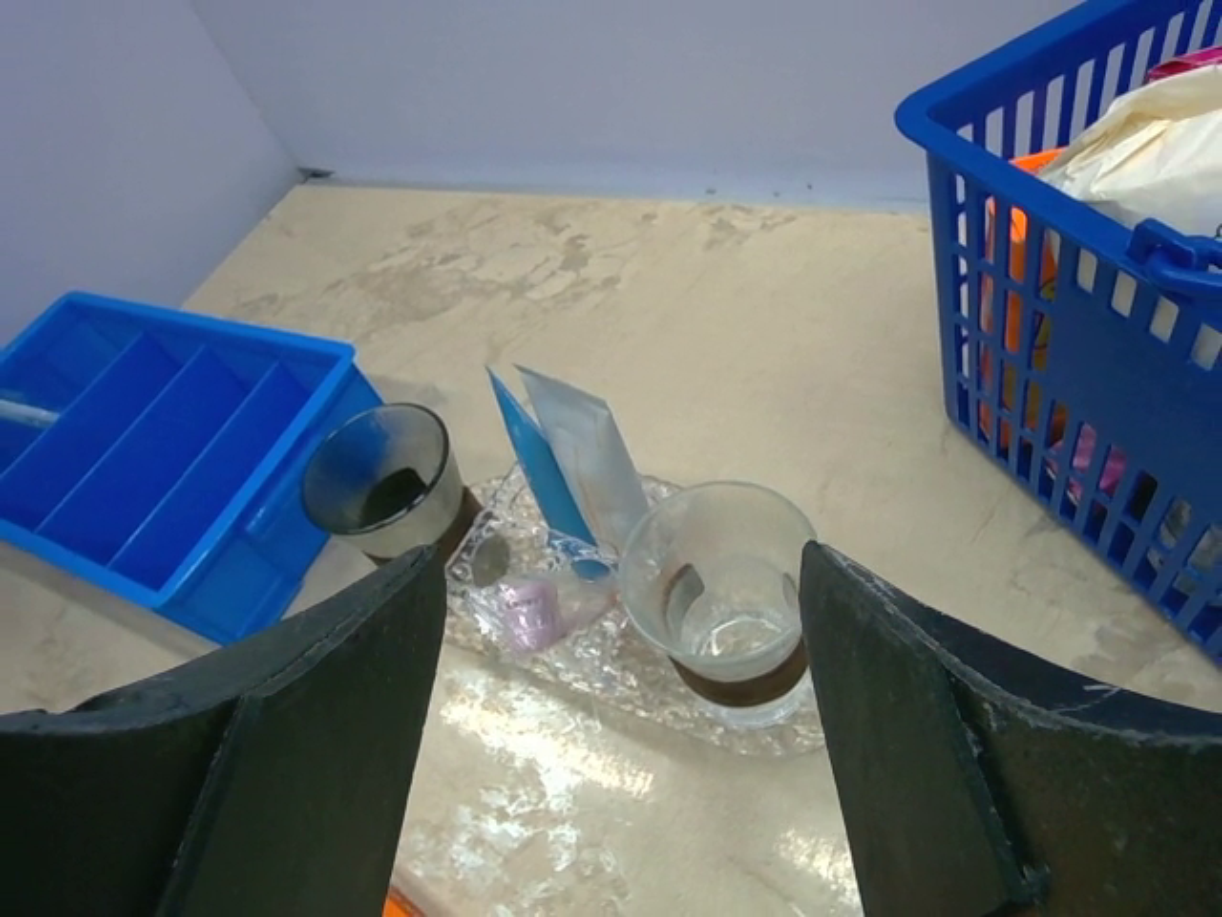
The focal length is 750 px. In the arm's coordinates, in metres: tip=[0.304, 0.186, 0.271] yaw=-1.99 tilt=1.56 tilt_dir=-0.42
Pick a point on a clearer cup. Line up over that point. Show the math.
Clearer cup: at (711, 564)
Where the gripper would land: (764, 852)
Gap right in the image ≈ -0.006 m
Gap up in the image ≈ 0.114 m
Image right, in the arm's axes = (cos(yaw), sin(yaw)) = (cos(-1.99), sin(-1.99)) = (-0.407, -0.913)
Image up, in the arm's axes = (-sin(yaw), cos(yaw)) = (0.913, -0.407)
Move = gap right · image right + gap up · image up = -0.006 · (-0.407, -0.913) + 0.114 · (0.913, -0.407) = (0.107, -0.041) m
Goal = tip + move = (0.304, 0.186) + (0.107, -0.041) = (0.411, 0.145) m
Distance to move = √(0.107² + (-0.041)²) = 0.115 m
Lined up to begin with (within 0.02 m)? 0.115 ≥ 0.02, so no
